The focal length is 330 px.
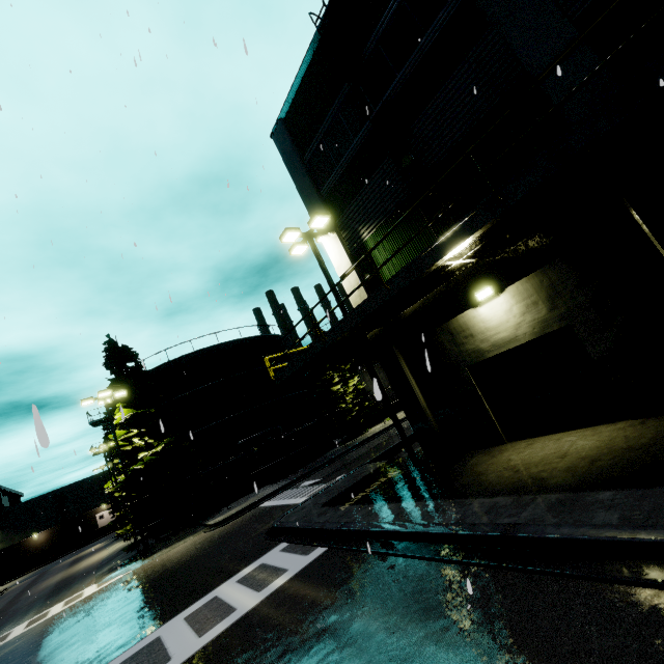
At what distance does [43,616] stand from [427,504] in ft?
68.3

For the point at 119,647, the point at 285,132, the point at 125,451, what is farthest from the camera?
the point at 125,451

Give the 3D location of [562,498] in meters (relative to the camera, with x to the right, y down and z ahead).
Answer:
(3.82, 2.75, 5.49)

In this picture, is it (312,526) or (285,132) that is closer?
(312,526)

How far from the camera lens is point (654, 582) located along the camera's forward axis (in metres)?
3.54

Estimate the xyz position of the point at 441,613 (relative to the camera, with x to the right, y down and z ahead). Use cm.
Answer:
(151, 388, 457)

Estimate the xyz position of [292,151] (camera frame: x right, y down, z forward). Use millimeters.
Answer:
(-1679, -7565, 13953)

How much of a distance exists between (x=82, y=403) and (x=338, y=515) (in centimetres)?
1900

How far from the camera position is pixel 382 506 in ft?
29.6

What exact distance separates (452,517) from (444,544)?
606 mm

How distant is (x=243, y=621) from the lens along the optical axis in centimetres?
682

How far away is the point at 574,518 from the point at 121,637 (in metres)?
11.5

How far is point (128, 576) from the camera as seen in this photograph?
16.5m

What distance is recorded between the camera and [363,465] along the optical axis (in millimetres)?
15930

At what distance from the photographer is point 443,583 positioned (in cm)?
518

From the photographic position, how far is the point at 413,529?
677cm

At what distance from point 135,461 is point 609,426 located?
80.8 ft

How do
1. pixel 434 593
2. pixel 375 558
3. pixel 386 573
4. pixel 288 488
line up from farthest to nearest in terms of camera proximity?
1. pixel 288 488
2. pixel 375 558
3. pixel 386 573
4. pixel 434 593

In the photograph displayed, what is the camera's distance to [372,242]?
11836 mm

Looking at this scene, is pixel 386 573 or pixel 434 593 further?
pixel 386 573

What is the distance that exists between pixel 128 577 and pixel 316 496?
11.0m

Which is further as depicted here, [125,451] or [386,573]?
[125,451]

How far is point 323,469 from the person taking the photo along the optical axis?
22.3m
